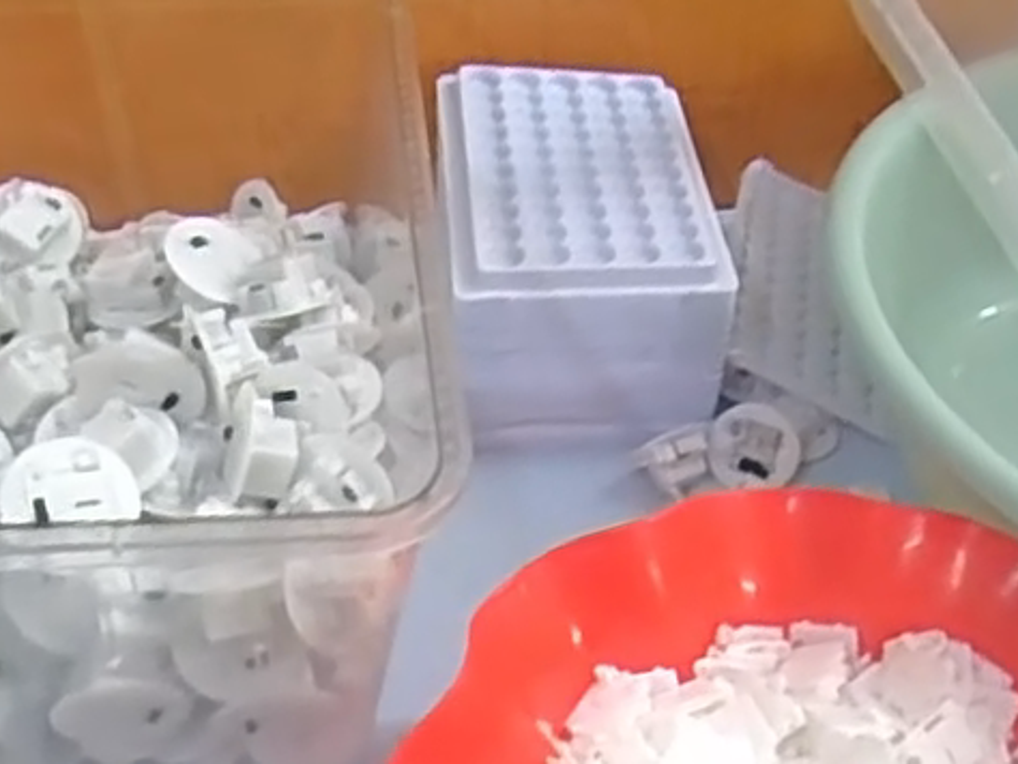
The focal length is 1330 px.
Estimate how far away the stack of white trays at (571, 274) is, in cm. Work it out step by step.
Edge pixels: (588, 70), (588, 433)
Real size ≈ 13.7 cm
Size in the image = 433 - 70 = 363 px
Distance = focal length · real size / size in the image = 1330 · 13.7 / 363 = 50.2 cm
